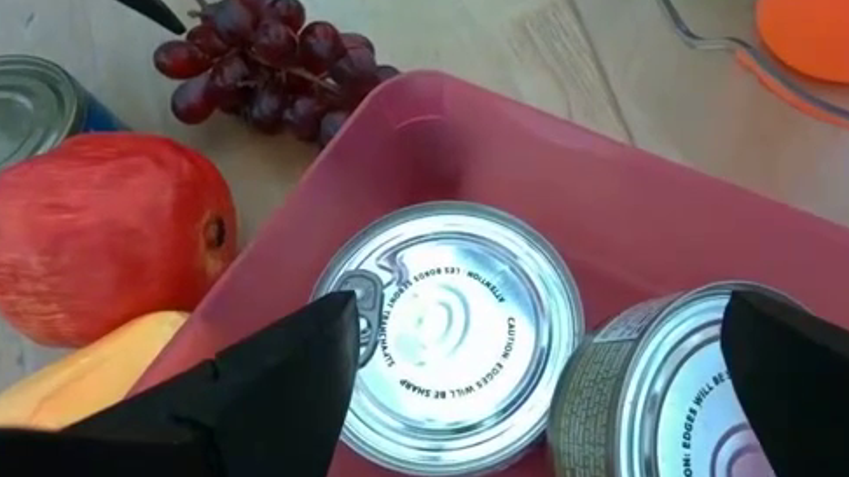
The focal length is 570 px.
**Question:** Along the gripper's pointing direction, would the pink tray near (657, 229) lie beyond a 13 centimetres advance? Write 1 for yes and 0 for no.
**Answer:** 0

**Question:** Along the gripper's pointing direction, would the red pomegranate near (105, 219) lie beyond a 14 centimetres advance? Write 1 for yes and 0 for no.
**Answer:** 0

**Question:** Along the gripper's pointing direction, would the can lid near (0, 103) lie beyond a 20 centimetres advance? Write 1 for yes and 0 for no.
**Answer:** 0

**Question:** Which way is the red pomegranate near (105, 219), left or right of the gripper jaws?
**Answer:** Left

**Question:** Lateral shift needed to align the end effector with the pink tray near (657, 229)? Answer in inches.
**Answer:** Right by 1.7 inches

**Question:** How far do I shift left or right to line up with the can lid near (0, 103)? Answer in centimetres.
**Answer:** Left by 20.1 centimetres

